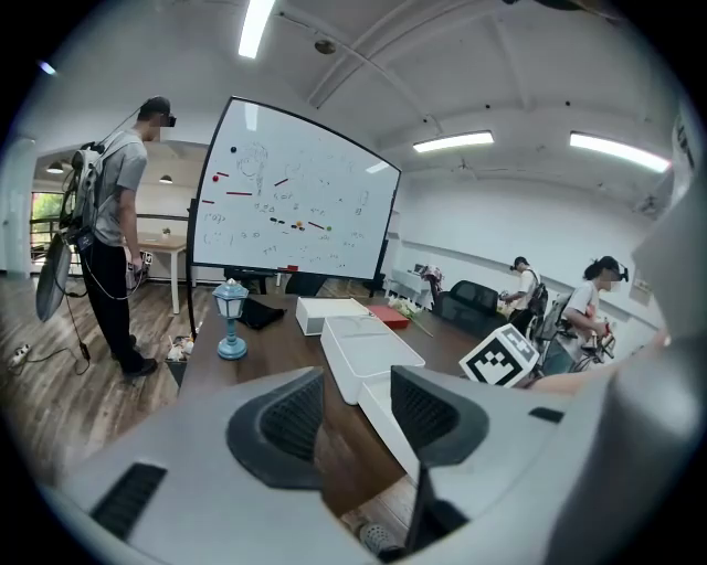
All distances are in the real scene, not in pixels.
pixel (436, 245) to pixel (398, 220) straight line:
133.5 cm.
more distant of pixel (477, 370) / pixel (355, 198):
Pixel (355, 198).
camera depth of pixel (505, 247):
225.7 cm.
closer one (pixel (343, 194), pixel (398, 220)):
Pixel (343, 194).
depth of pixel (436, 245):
329.1 cm.
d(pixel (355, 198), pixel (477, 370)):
108.7 cm.
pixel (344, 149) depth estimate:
85.9 cm.
